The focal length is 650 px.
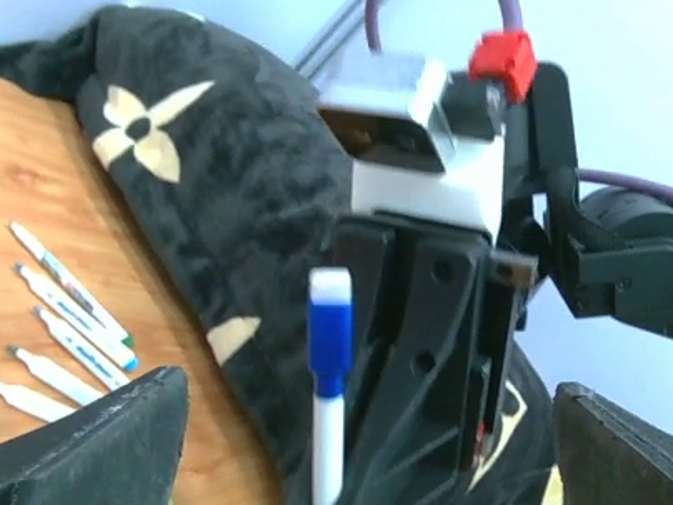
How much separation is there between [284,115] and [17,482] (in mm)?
571

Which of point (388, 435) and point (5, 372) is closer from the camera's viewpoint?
point (388, 435)

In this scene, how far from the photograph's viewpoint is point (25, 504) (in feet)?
0.265

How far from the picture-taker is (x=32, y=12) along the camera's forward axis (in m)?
0.683

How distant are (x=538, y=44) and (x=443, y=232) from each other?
661 mm

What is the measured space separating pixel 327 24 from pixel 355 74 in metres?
0.762

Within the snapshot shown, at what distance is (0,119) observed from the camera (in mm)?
622

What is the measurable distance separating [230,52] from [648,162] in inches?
18.73

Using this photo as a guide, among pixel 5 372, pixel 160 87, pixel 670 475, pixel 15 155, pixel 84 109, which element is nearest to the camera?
pixel 670 475

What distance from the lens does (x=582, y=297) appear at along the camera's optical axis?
0.298 metres

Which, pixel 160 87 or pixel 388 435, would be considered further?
pixel 160 87

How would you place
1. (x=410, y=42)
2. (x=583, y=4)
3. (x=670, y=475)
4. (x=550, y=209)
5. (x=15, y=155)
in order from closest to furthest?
(x=670, y=475) < (x=550, y=209) < (x=15, y=155) < (x=583, y=4) < (x=410, y=42)

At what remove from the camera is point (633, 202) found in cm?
31.3

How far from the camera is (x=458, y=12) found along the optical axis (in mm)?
872

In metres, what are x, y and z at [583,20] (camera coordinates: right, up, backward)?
(0.297, 0.277, -0.787)

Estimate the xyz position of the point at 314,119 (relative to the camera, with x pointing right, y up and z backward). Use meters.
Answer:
(-0.021, 0.129, -0.652)

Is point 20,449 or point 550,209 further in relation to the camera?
point 550,209

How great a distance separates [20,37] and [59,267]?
0.313 metres

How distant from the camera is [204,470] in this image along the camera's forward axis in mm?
469

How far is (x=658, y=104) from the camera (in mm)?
735

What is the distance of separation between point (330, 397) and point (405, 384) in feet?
0.118

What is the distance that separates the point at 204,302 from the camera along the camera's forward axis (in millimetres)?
576

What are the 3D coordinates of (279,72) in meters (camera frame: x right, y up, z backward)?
(-0.059, 0.186, -0.700)
